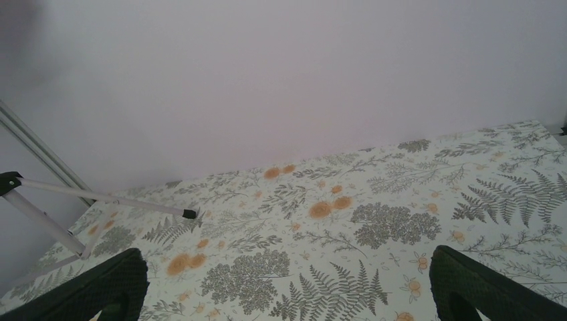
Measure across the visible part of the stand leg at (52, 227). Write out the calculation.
Real size ~ 16.7 cm
Edges: (8, 192), (82, 251)
Size in the image = sqrt((82 - 8)**2 + (251 - 192)**2) = 95 px
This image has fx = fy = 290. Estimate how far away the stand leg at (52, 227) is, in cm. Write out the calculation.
Depth = focal length * real size / size in the image = 290 * 16.7 / 95 = 51.0 cm
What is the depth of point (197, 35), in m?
0.521
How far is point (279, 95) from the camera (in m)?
0.563
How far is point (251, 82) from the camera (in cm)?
55.8
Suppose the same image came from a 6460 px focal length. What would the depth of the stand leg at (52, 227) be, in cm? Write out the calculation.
Depth = focal length * real size / size in the image = 6460 * 16.7 / 95 = 1135.6 cm
